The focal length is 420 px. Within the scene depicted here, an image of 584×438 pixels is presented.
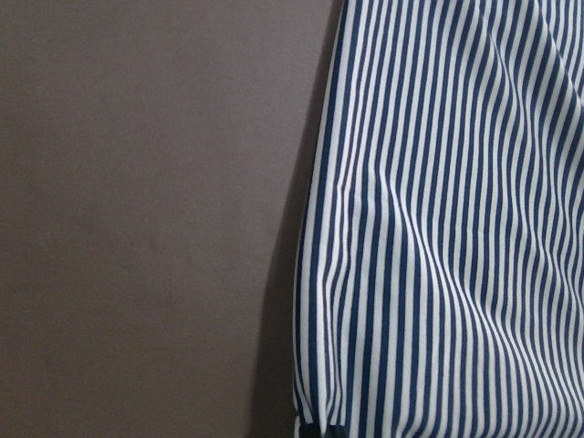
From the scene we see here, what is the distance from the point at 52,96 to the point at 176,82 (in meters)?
0.043

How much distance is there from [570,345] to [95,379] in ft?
0.733

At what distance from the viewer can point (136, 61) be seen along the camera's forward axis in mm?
160

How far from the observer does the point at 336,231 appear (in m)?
0.175

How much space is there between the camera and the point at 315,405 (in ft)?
0.486

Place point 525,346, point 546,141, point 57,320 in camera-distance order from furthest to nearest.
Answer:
point 546,141, point 525,346, point 57,320

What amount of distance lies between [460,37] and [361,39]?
0.188 ft

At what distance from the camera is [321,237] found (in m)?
0.170

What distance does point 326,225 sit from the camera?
0.566 ft

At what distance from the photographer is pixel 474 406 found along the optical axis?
184mm

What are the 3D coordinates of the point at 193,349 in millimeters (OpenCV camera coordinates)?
(-37, 48, 157)

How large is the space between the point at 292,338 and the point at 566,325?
5.87 inches

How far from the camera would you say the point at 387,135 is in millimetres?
196

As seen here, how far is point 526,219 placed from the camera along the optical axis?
21.6 cm

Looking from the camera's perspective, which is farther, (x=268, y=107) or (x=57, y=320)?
(x=268, y=107)

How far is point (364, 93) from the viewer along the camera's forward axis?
193 mm

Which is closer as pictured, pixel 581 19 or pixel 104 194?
pixel 104 194

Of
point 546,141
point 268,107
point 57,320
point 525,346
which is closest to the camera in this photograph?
point 57,320

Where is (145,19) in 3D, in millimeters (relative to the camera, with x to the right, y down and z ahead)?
(-56, -77, 162)

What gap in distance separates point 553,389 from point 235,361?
156 mm

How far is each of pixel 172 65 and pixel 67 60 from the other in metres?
0.036

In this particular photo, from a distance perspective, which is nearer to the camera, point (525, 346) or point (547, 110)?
point (525, 346)

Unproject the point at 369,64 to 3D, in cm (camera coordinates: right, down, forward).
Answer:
(3.5, -7.2, 19.5)
